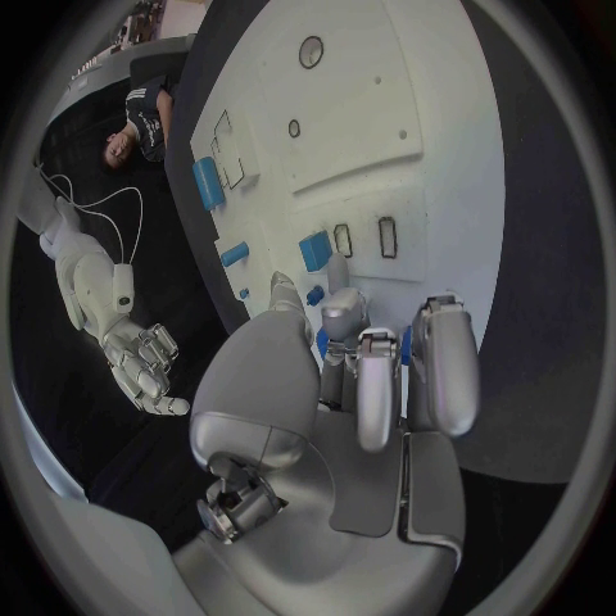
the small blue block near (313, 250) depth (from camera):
14 cm
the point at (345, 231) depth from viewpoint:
14 cm
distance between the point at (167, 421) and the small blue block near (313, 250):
104 cm
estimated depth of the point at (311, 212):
15 cm
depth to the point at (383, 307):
15 cm
